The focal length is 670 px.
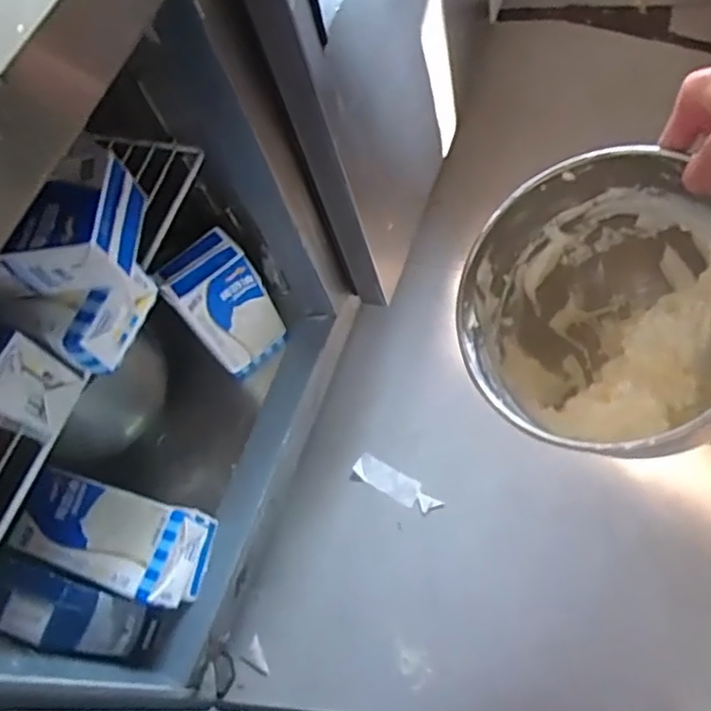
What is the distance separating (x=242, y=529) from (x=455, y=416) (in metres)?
0.387

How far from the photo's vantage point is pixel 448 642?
88.2 centimetres

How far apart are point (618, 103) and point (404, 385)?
28.48 inches

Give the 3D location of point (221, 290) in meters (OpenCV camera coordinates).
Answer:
(-0.157, -0.076, 0.778)

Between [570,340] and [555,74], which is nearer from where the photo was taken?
[570,340]

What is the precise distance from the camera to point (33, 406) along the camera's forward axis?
52.9 centimetres

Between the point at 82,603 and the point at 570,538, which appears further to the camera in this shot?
the point at 570,538

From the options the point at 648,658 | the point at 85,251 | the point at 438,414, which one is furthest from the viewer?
the point at 438,414

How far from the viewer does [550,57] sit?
4.285 ft

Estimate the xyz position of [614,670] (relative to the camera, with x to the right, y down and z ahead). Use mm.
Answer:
(328, 400, 844)

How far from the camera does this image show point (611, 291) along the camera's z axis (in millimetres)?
666

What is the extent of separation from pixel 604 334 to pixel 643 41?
906mm

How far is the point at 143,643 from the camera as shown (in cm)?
73.9

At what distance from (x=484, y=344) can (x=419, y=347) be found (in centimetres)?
50.8

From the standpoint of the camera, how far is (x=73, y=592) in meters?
0.624

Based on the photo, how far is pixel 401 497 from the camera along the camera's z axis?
97.3 centimetres

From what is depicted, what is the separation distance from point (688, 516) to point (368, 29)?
0.760 m

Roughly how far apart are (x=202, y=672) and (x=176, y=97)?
2.029ft

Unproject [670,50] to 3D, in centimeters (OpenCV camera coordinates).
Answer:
(60.8, -58.8, 128.1)

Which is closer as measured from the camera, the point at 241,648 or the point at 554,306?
the point at 554,306

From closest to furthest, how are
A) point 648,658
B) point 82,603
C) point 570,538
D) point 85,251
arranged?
point 85,251 → point 82,603 → point 648,658 → point 570,538

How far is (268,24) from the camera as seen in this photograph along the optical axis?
21.58 inches

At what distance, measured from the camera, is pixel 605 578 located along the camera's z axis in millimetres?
906
